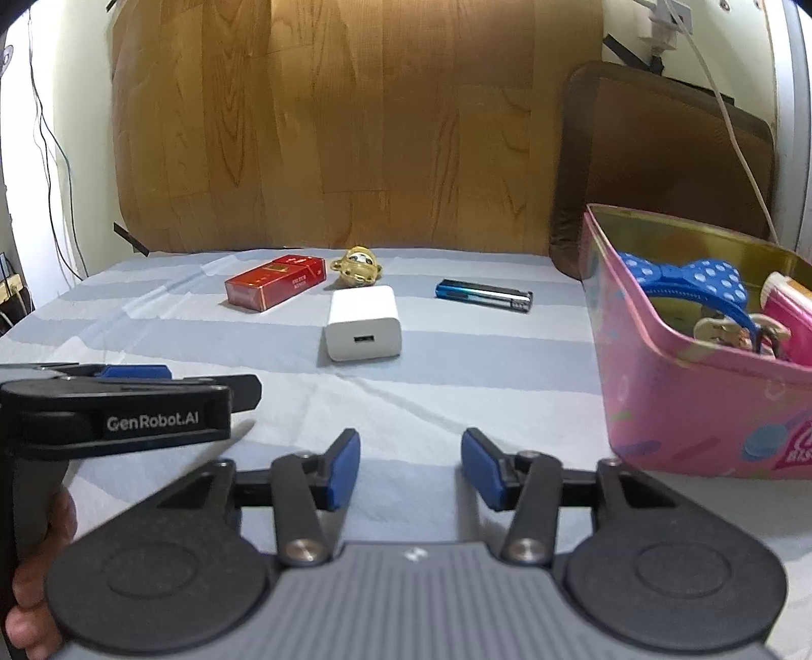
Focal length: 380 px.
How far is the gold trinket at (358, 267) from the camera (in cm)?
36.2
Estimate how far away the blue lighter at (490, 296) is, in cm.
31.7
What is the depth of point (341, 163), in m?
0.437
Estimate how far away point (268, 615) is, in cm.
4.1
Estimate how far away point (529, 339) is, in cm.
25.8
